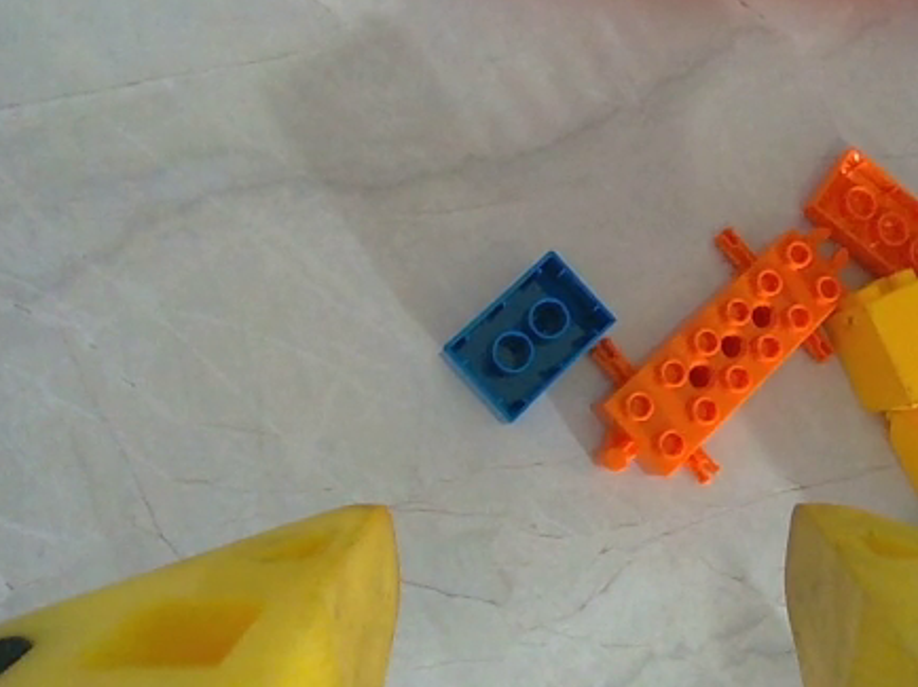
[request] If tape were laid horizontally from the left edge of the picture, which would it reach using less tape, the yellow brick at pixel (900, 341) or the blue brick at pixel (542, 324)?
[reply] the blue brick
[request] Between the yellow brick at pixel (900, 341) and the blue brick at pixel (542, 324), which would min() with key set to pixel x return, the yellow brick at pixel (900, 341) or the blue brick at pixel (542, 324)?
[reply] the blue brick
